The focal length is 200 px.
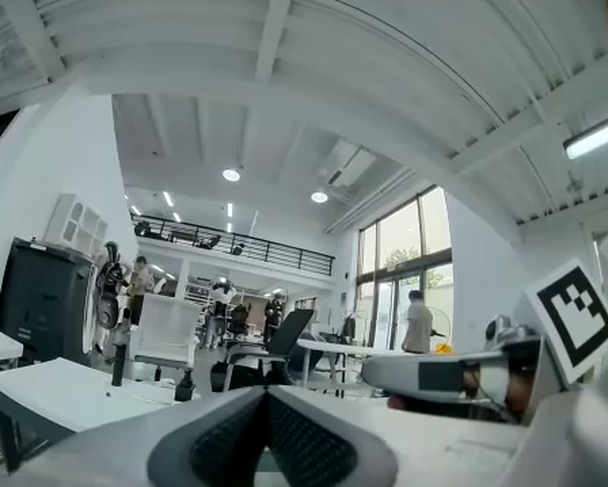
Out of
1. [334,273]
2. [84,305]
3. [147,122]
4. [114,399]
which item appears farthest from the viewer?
[334,273]

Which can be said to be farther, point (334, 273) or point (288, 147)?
point (334, 273)

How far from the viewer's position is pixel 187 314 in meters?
1.270

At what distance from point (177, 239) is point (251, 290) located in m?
3.074

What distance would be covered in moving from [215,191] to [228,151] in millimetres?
1399

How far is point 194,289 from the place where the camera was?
18.493ft

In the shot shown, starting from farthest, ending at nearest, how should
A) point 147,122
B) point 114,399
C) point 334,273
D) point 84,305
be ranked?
point 334,273, point 147,122, point 84,305, point 114,399

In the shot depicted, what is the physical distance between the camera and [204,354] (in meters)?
2.841

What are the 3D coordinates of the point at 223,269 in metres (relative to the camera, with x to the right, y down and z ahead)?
(-2.527, 0.776, 6.070)

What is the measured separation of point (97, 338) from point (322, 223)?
6.897 m

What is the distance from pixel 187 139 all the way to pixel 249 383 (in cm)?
656.9

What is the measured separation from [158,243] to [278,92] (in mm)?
5860

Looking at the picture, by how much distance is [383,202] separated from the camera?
226.40 inches

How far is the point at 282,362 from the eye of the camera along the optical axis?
1092mm

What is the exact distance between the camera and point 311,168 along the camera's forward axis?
19.903 ft

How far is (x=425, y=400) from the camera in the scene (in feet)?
0.358

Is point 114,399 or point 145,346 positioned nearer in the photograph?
point 114,399

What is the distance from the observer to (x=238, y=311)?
16.446ft

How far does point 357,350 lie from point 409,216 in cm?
478.7

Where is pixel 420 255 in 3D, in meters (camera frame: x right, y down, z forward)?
(2.608, 0.204, 4.504)

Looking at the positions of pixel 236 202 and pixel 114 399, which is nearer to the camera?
pixel 114 399

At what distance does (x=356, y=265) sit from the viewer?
6392 mm

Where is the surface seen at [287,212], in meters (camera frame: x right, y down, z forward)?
(-0.553, -1.060, 6.991)
